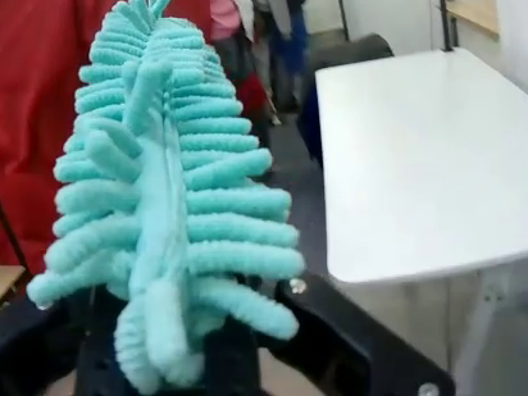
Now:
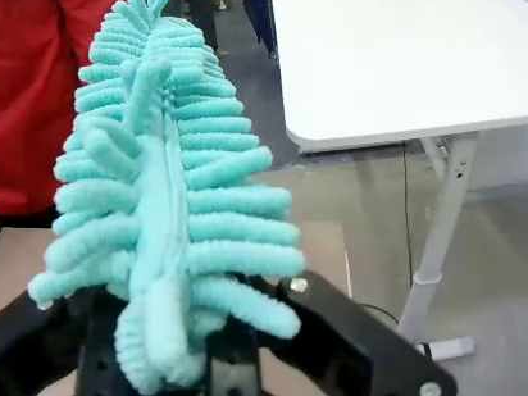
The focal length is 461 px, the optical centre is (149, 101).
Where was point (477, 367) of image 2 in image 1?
out of view
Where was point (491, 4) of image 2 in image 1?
[526, 129]
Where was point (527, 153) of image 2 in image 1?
out of view
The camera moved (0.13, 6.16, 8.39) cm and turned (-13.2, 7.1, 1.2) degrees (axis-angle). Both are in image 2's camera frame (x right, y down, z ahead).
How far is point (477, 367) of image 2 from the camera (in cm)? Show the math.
Match in image 1: out of view, so can't triangulate
Depth ≈ 79.2 cm
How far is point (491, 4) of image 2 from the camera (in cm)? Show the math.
Match in image 1: (526, 129)
Lens distortion: too large to triangulate
Depth ≈ 74.9 cm
